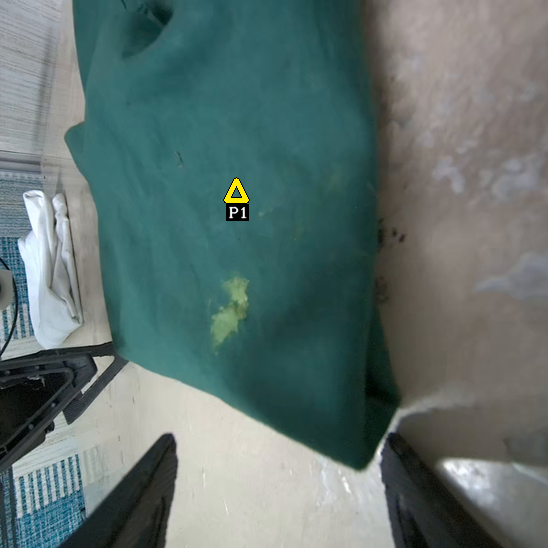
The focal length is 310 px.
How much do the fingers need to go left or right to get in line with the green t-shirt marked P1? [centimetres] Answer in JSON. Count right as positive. {"right_cm": -1.3}
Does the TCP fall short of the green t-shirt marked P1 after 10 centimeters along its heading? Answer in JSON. {"value": false}
